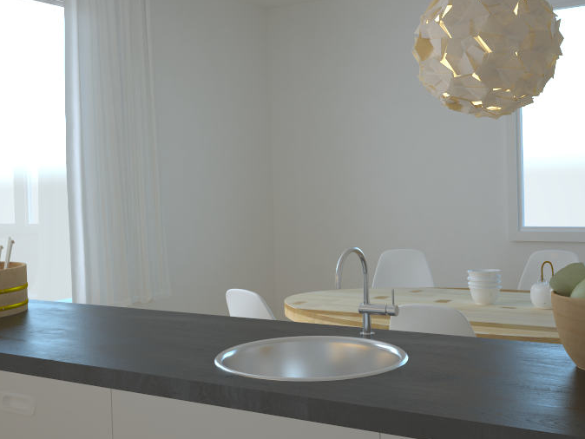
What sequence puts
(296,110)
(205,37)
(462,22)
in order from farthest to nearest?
(296,110) > (205,37) > (462,22)

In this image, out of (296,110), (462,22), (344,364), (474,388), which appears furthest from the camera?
(296,110)

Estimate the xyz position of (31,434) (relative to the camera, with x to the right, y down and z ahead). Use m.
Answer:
(-0.58, 0.47, 1.70)

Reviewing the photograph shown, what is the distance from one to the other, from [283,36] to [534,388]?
4976 mm

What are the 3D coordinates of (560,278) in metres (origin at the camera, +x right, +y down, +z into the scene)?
(0.51, 0.11, 1.47)

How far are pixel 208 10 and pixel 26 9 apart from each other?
1531mm

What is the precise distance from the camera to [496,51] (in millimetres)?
3095

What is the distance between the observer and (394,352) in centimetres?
166

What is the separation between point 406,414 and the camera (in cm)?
122

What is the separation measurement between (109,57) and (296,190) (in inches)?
79.0

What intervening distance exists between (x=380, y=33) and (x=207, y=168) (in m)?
1.60

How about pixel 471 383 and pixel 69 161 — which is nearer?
pixel 471 383

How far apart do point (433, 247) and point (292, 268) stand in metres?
1.19

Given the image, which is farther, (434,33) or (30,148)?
(30,148)

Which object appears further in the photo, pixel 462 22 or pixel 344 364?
pixel 462 22

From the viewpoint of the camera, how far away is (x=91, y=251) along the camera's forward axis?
4.38m

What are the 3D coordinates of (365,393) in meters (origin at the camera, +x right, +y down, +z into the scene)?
(0.13, 0.30, 1.33)

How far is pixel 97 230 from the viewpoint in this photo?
14.3 ft

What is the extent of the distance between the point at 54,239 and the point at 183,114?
1309 millimetres

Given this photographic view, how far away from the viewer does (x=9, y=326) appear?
81.9 inches

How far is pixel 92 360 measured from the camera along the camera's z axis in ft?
5.39

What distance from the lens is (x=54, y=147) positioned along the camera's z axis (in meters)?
4.36

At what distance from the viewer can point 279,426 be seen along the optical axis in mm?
1351
